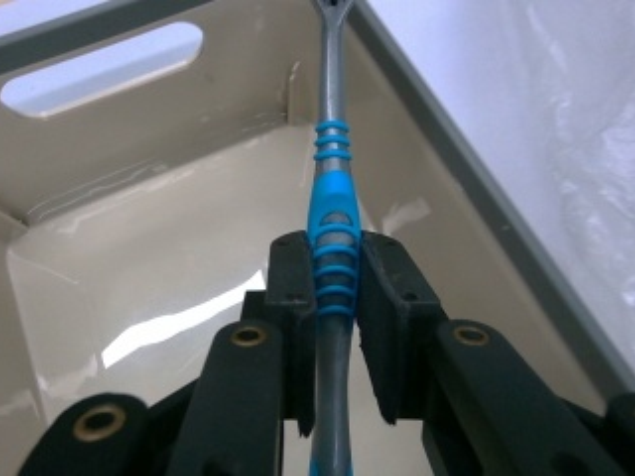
Is distance camera to the surface at (350, 86) smaller than 90 mm? (yes/no)
No.

For this image, is the surface at (423, 260) less than 88 mm away from the camera? (yes/no)
No.

distance camera the surface at (249, 143)
It's about 232 mm away.

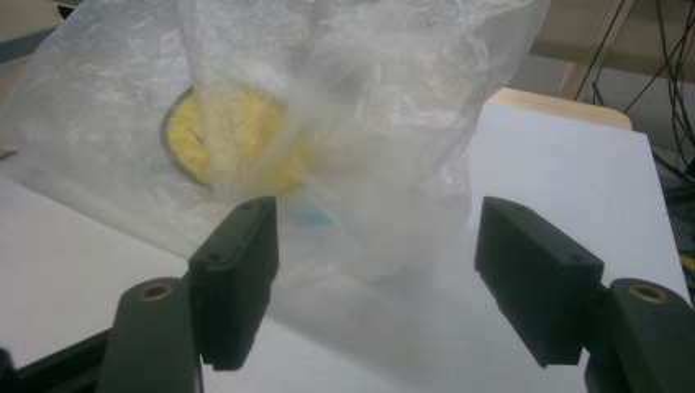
Is distance camera to the surface at (520, 182) smaller than 440 mm? (yes/no)
Yes.

For this image, is the surface at (494, 364) less than 100 mm away from the camera? (yes/no)
No.

distance camera the surface at (33, 133)
It's about 279 mm away.

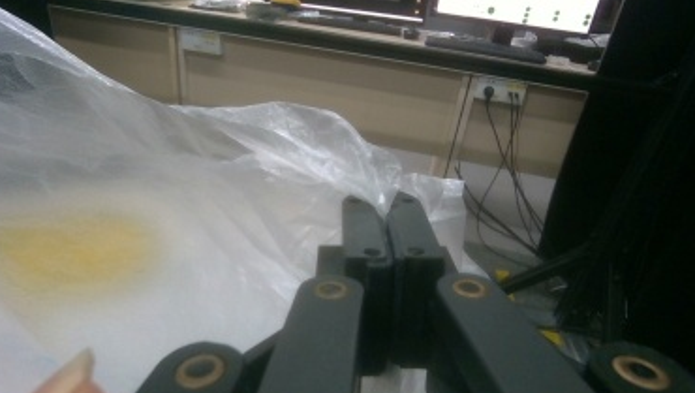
Is distance camera to the surface at (463, 343) smaller than 34 mm? (yes/no)
No.

For this image, is the surface at (386, 271) less than 41 mm away from the camera? (yes/no)
No.

distance camera the surface at (617, 155)
It's about 1150 mm away.

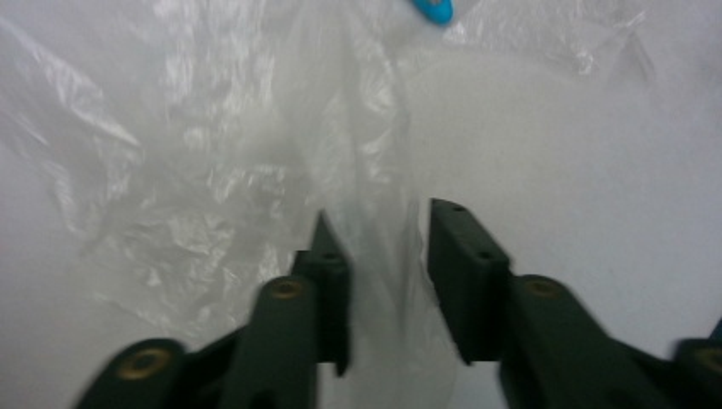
Is distance camera to the surface at (334, 99) smaller than 80 mm? (yes/no)
No.

For this image, is the surface at (659, 171) less than 200 mm away from the camera? (yes/no)
Yes.

distance camera the surface at (232, 251)
It's about 121 mm away.

